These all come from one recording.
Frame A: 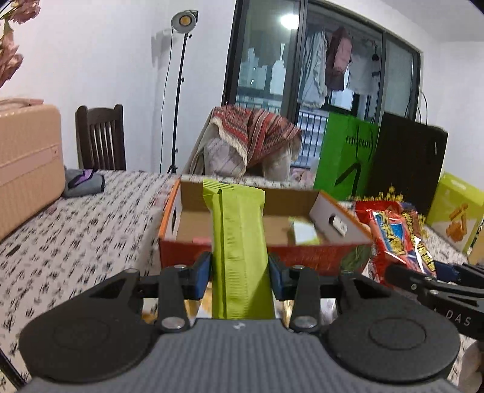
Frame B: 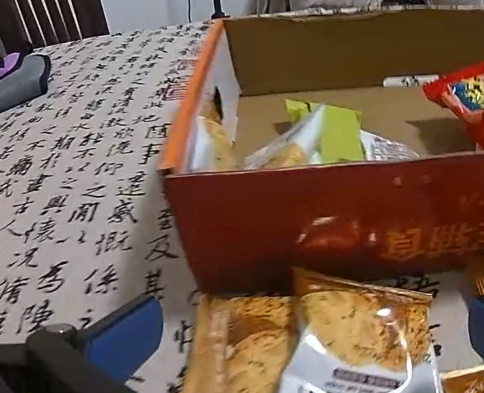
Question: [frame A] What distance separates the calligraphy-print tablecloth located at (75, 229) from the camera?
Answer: approx. 339 millimetres

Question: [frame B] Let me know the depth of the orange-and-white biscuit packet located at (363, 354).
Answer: approx. 166 millimetres

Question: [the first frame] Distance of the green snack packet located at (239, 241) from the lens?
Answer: approx. 143 millimetres

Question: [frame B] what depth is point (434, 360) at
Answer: approx. 165 millimetres

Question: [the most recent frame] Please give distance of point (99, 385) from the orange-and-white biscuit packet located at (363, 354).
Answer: approx. 115 millimetres

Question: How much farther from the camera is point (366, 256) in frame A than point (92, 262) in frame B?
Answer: 56 millimetres

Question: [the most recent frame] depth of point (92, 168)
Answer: approx. 346 millimetres

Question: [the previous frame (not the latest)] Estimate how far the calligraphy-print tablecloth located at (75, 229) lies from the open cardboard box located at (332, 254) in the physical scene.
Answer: approx. 443 millimetres

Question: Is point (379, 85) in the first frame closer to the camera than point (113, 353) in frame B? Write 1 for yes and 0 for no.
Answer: 0

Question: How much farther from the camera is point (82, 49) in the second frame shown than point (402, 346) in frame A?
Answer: 573 millimetres

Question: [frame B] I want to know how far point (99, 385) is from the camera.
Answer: approx. 77 millimetres

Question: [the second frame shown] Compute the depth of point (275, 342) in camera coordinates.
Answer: approx. 186 millimetres

